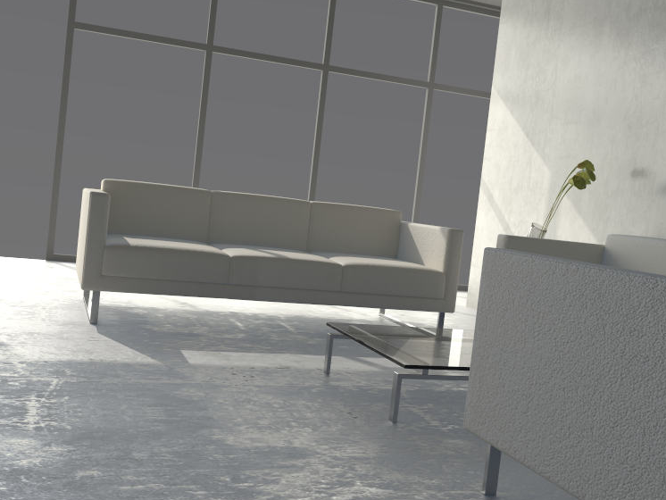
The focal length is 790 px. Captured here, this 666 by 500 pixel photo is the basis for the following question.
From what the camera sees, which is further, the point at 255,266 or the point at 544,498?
the point at 255,266

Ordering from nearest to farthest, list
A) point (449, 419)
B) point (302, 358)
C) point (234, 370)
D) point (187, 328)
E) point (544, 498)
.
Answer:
1. point (544, 498)
2. point (449, 419)
3. point (234, 370)
4. point (302, 358)
5. point (187, 328)

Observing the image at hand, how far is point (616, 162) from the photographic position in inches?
176

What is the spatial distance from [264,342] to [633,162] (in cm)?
229

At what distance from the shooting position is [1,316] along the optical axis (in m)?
3.49

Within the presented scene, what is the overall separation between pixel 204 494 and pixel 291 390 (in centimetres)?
102

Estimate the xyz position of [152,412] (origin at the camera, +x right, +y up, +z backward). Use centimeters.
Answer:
(-52, -47, -229)

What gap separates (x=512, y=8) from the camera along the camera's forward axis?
18.5 feet

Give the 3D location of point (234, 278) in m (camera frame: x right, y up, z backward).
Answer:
(-0.46, -0.13, -3.72)

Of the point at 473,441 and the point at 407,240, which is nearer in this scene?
the point at 473,441

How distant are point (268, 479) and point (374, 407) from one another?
2.70 ft

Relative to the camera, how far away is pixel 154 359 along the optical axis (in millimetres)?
2980

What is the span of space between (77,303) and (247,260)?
1.00 metres

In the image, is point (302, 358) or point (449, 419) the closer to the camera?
point (449, 419)

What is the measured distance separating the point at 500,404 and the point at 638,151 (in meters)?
3.00

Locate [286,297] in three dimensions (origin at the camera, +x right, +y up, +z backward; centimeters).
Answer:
(-23, -23, -383)

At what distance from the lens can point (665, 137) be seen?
4133 mm

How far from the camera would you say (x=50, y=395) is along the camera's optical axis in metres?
2.35

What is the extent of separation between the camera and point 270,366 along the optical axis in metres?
3.08

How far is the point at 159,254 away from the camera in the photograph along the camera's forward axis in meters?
3.59

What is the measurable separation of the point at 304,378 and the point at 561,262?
5.03 ft

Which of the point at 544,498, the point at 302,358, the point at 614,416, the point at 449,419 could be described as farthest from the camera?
the point at 302,358

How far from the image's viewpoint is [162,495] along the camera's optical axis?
5.56 feet
